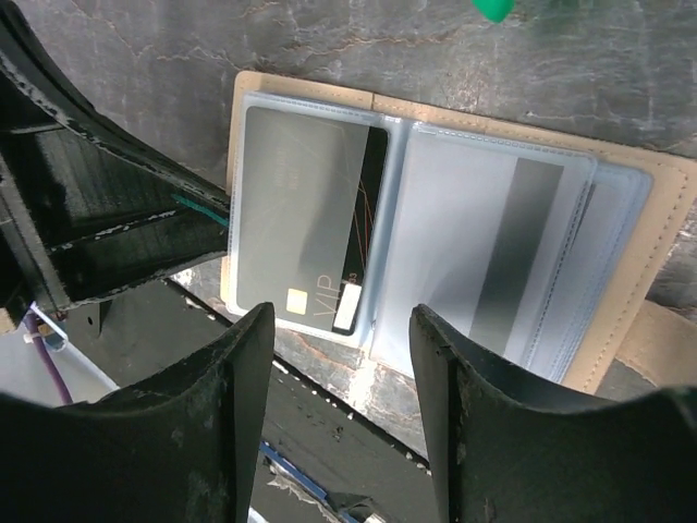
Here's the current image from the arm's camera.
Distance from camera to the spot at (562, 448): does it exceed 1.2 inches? Yes
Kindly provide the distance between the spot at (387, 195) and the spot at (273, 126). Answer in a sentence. The straight-line distance between the spot at (387, 195) and the spot at (273, 126) is 1.9 inches.
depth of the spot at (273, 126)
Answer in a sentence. From the lens, the spot at (273, 126) is about 6.2 inches away.
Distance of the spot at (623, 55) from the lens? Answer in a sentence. From where the picture was taken, the spot at (623, 55) is about 4.5 inches away.
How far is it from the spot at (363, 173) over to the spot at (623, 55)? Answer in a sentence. A straight line from the spot at (363, 173) to the spot at (623, 55) would be 3.3 inches long.
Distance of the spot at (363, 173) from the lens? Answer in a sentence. The distance between the lens and the spot at (363, 173) is 6.1 inches.
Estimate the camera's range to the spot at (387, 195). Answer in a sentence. The spot at (387, 195) lies at roughly 6.1 inches from the camera.
